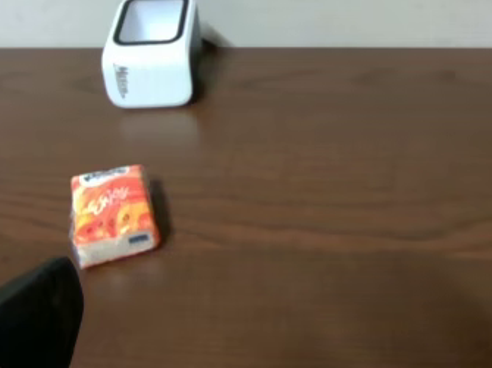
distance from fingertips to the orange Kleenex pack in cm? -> 25.0 centimeters
